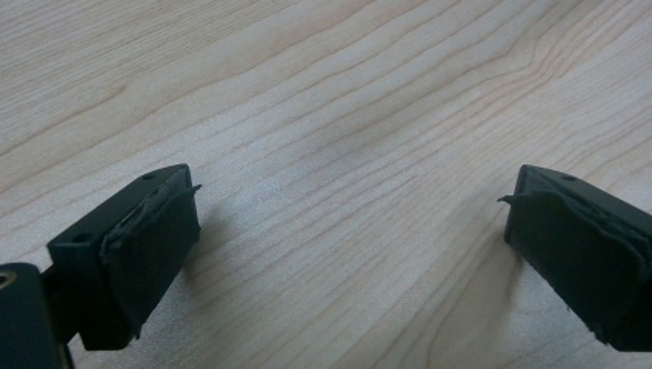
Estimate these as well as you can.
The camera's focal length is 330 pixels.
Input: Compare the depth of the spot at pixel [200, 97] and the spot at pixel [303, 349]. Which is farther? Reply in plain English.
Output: Of the spot at pixel [200, 97] and the spot at pixel [303, 349], the one with the larger depth is the spot at pixel [200, 97].
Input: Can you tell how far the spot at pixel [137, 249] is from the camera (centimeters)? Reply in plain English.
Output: Along the camera's viewing axis, the spot at pixel [137, 249] is 6.4 cm out.
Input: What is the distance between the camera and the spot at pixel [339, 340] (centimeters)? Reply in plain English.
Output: The distance between the lens and the spot at pixel [339, 340] is 9.0 cm.
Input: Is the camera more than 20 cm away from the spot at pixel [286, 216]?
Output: no
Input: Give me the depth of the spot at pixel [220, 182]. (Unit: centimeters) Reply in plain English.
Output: Relative to the camera, the spot at pixel [220, 182] sits at a depth of 10.7 cm.
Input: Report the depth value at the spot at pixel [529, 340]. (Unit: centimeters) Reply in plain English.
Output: The camera is separated from the spot at pixel [529, 340] by 9.1 cm.
